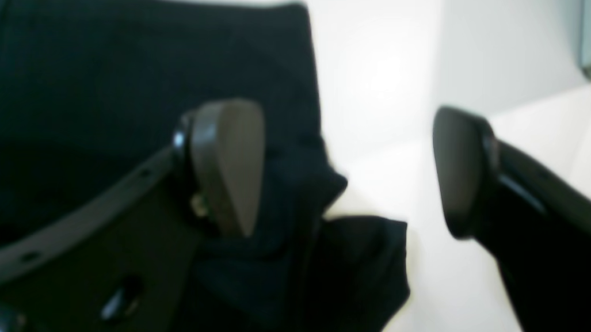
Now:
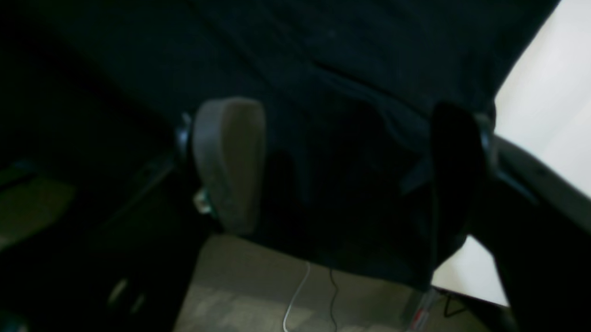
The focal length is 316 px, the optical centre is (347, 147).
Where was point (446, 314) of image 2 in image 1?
out of view
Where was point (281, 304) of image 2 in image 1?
out of view
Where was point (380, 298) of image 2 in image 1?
out of view
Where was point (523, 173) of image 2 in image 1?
on the gripper
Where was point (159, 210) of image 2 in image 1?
on the gripper
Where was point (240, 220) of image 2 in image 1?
on the gripper
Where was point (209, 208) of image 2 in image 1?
on the gripper
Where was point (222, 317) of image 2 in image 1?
out of view
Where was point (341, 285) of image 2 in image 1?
out of view
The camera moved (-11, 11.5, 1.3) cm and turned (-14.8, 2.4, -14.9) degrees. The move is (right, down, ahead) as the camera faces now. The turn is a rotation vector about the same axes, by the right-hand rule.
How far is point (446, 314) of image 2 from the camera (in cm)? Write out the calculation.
Match in image 1: out of view, so can't triangulate
Depth by eye ≈ 121.8 cm
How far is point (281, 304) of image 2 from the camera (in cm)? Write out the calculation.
Match in image 1: out of view, so can't triangulate
Depth by eye ≈ 101.9 cm
